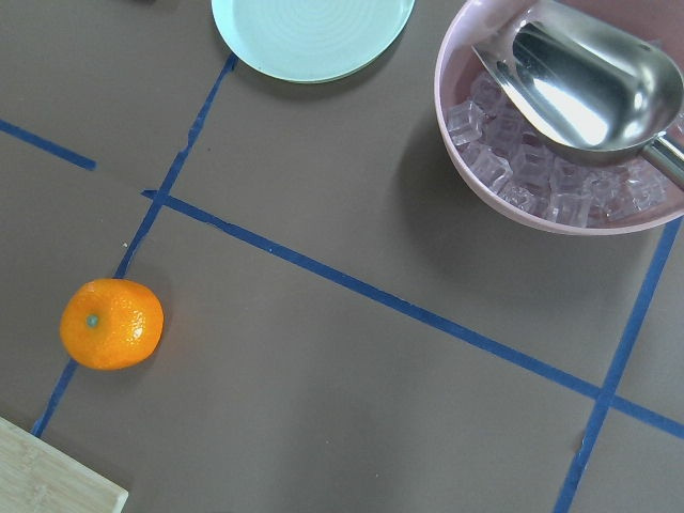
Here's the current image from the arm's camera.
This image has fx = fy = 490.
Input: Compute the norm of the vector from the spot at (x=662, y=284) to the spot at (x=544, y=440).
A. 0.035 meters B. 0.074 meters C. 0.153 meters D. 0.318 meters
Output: C
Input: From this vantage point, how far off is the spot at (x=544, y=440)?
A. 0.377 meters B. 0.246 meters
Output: A
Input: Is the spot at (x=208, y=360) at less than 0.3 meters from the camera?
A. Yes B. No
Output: B
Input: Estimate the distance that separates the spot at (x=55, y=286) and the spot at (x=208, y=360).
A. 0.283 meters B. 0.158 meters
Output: B
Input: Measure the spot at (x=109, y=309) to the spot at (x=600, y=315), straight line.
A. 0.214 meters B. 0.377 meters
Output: B
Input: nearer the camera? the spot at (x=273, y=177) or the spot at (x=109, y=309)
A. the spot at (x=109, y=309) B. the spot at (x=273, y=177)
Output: A
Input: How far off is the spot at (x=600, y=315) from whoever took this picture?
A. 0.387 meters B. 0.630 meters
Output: A
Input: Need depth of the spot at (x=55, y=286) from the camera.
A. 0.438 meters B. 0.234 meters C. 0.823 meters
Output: A
